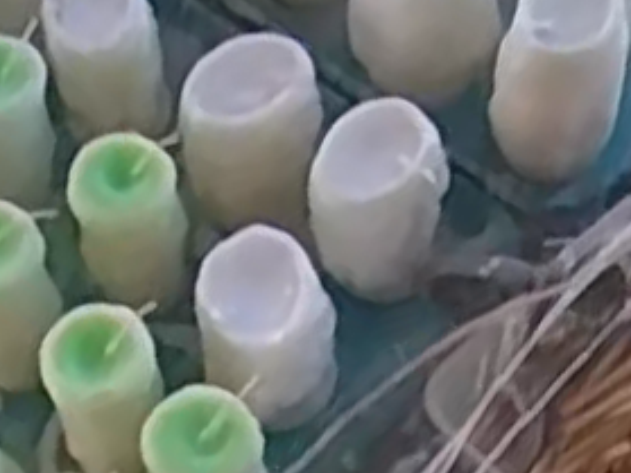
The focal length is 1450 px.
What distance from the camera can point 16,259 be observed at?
0.703 meters

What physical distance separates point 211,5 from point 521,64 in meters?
0.223

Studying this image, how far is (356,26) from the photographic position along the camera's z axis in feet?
2.738

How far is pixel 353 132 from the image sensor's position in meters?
0.746

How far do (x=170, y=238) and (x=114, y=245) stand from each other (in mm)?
32

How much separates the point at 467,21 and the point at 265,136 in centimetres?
13.2

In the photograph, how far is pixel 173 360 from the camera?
811mm

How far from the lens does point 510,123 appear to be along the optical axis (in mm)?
789

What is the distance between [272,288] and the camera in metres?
0.694

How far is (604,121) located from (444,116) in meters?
0.094

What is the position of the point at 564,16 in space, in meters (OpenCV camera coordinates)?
(0.130, -0.115, 0.754)

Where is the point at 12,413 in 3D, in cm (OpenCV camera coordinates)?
(-16.2, 9.4, 78.6)

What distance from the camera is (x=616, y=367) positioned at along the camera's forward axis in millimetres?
673

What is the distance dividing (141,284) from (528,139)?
0.223m

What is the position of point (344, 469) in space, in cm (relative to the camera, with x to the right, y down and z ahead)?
(1.5, 11.9, 74.3)

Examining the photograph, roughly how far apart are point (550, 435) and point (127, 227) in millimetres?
235

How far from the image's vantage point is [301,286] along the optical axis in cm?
69.7

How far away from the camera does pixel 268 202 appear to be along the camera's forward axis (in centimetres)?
77.9
